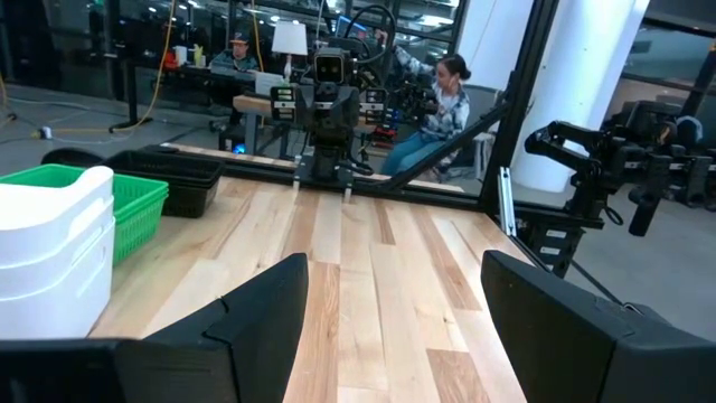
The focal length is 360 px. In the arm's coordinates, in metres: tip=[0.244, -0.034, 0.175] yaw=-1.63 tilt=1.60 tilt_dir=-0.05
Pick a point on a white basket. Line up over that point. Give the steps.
White basket: pixel (56, 312)
Where the gripper would land: below the image
Offset right in the image ≈ -0.210 m
Offset up in the image ≈ 0.123 m
Image right, in the arm's axes = (cos(yaw), sin(yaw)) = (cos(-1.63), sin(-1.63)) = (-0.059, -0.998)
Image up, in the arm's axes = (-sin(yaw), cos(yaw)) = (0.998, -0.059)
Move = offset right × image right + offset up × image up = -0.210 × (-0.059, -0.998) + 0.123 × (0.998, -0.059) = (0.135, 0.202) m
Target = tip + move = (0.244, -0.034) + (0.135, 0.202) = (0.379, 0.168) m
Length of the move = √(0.135² + 0.202²) = 0.243 m
Lined up before the move (within 0.02 m)? 0.243 ≥ 0.02, so no
